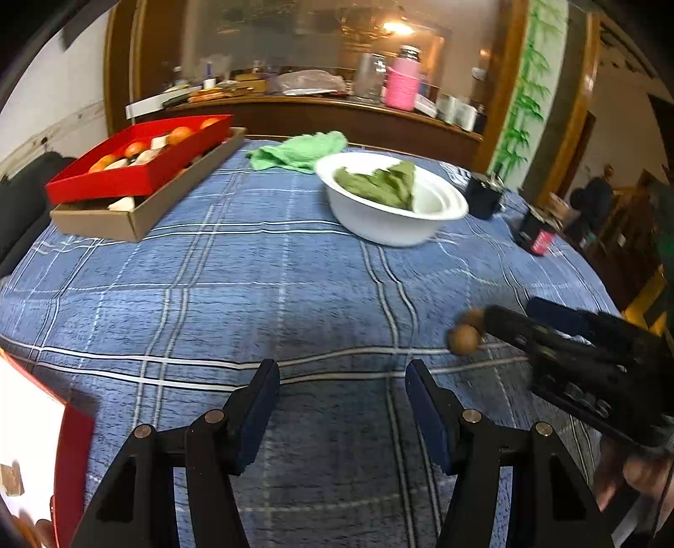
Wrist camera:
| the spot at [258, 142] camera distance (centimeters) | 39.9 |
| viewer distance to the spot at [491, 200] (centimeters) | 30.0 |
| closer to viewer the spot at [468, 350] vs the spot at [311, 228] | spot at [468, 350] |
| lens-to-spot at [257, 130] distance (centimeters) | 56.4 |
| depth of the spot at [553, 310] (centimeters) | 14.1 |
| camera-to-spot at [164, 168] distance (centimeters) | 21.0 |
